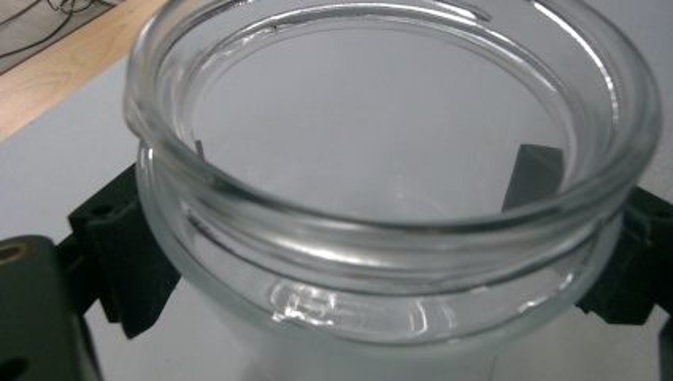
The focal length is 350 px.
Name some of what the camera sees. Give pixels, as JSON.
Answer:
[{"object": "jar", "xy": [381, 197]}]

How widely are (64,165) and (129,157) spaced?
3.7 centimetres

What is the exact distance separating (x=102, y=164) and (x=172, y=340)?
118mm

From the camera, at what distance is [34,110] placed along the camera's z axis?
23.9 cm

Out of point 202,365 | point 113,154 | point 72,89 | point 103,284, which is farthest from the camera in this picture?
point 72,89

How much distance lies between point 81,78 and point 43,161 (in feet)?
0.29

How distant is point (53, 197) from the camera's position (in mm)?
189

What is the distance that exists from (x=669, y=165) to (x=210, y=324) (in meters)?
0.27

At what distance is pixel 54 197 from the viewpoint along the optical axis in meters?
0.19

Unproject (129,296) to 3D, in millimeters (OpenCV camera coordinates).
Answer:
(-43, 22, 72)

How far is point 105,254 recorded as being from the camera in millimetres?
68

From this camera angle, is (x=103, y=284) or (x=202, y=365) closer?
(x=103, y=284)

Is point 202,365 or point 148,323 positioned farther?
point 202,365

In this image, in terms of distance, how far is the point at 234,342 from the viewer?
0.15 meters

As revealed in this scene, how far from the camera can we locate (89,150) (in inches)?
8.18

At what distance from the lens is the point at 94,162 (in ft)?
0.66

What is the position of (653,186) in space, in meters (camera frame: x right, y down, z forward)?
(0.182, -0.002, 0.197)

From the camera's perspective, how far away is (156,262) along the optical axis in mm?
77
